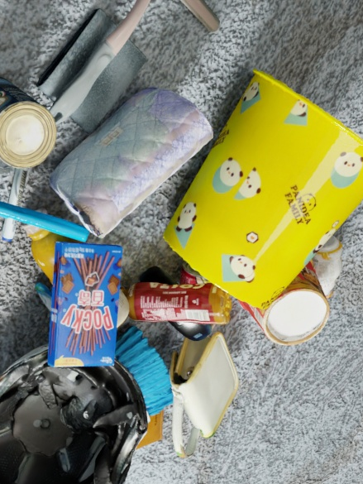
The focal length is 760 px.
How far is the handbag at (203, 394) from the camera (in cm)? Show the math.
Edge pixels: (185, 338), (191, 454)
Real span across the view ≈ 18.2 cm
Span in the image = √((191 − 185)² + (454 − 338)²) = 116 px
Distance = focal length × real span / span in the image = 760 × 18.2 / 116 = 119.2 cm
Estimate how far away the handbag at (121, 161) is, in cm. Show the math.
Edge pixels: (70, 211), (190, 102)
Real span across the view ≈ 20.0 cm
Span in the image = √((190 − 70)² + (211 − 102)²) = 162 px
Distance = focal length × real span / span in the image = 760 × 20.0 / 162 = 93.8 cm
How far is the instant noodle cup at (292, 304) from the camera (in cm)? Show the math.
Edge pixels: (241, 305), (312, 264)
Real span across the view ≈ 13.0 cm
Span in the image = √((312 − 241)² + (305 − 264)²) = 82 px
Distance = focal length × real span / span in the image = 760 × 13.0 / 82 = 120.5 cm
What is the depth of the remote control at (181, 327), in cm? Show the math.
Edge pixels: (144, 270), (203, 339)
Real span across the view ≈ 13.3 cm
Span in the image = √((203 − 144)² + (339 − 270)²) = 91 px
Distance = focal length × real span / span in the image = 760 × 13.3 / 91 = 111.1 cm
